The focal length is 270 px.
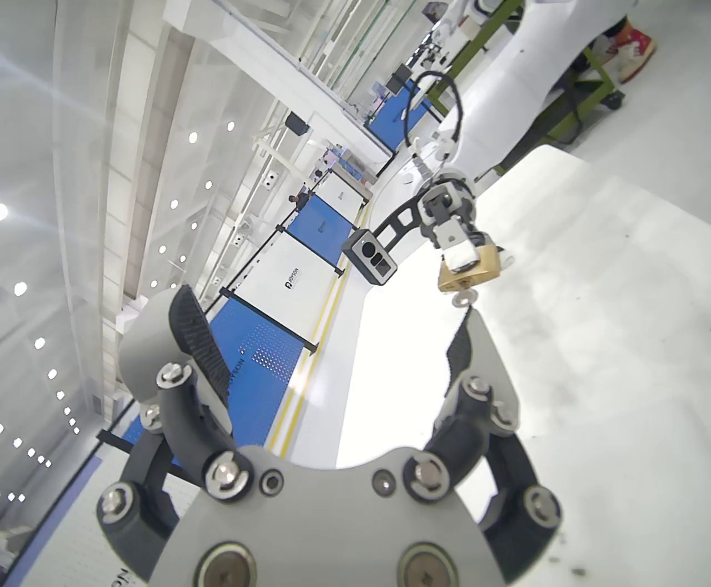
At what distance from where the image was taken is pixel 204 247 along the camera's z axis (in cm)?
623.7

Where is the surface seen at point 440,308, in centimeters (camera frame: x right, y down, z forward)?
(20.2, 2.4, 51.5)

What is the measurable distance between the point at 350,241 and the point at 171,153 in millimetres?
5782

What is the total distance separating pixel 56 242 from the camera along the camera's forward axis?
146.51 inches

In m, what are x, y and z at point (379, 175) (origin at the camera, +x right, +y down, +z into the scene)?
(0.936, -2.633, 5.772)

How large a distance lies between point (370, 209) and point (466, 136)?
4785mm

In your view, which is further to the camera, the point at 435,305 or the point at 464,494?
the point at 435,305

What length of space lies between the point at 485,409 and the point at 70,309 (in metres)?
6.591

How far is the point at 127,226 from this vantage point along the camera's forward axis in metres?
4.605

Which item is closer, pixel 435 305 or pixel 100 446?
pixel 435 305

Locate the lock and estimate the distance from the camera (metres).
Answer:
[471, 271], 0.196 metres

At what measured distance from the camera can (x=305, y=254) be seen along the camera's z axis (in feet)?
11.806

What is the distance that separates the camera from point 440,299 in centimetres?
53.4

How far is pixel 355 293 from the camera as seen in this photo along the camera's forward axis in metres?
2.904

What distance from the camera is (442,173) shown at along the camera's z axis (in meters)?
0.302

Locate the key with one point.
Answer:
(462, 299)

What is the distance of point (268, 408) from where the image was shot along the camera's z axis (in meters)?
2.243

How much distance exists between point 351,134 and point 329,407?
4943 millimetres

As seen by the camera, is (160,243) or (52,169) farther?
(160,243)
